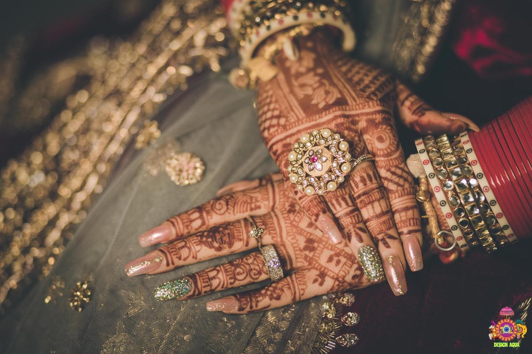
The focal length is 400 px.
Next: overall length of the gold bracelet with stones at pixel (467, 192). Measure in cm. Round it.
7 cm
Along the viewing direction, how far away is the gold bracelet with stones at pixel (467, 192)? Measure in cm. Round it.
22 cm
